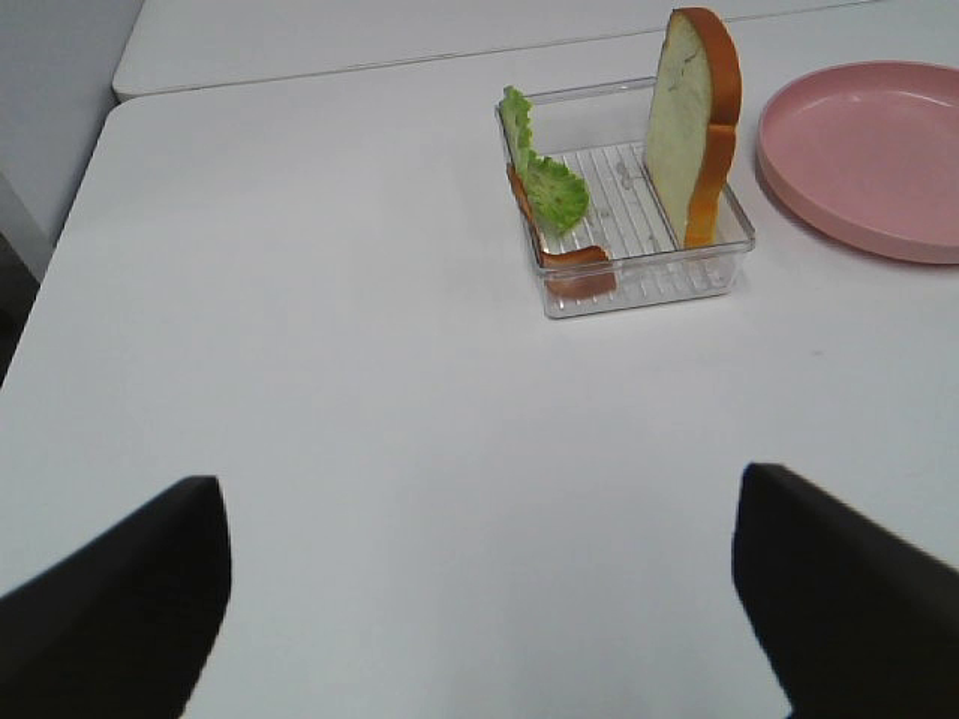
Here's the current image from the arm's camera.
The left-right offset of the bread @ 697,96 with respect to the end effector is 5.4 inches to the right.
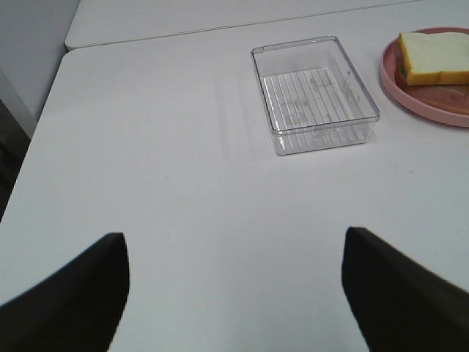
The left-right offset of the plate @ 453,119 with respect to the end effector is 11.2 inches to the right.
